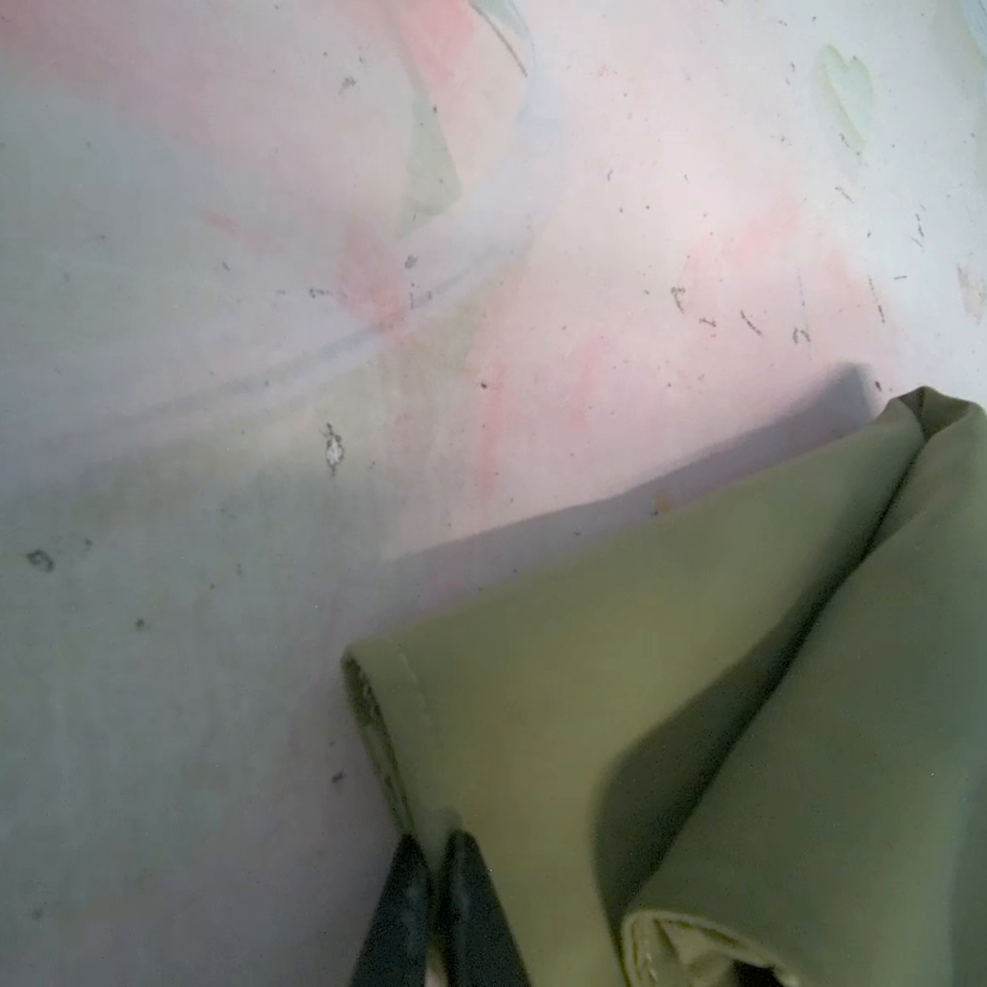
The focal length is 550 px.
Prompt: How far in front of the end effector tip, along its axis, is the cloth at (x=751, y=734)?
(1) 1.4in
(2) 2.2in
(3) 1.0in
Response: 3

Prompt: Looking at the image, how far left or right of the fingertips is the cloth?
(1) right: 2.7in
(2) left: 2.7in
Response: 1

